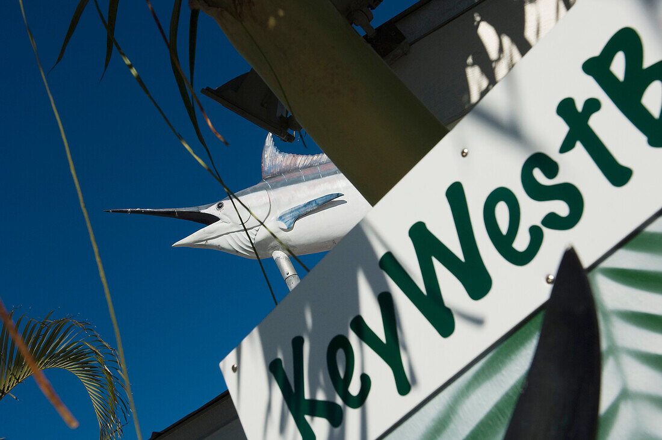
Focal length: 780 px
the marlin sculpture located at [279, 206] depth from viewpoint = 4.8 metres
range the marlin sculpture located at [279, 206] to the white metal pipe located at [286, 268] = 0.4 metres
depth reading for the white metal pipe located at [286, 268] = 4.6 metres
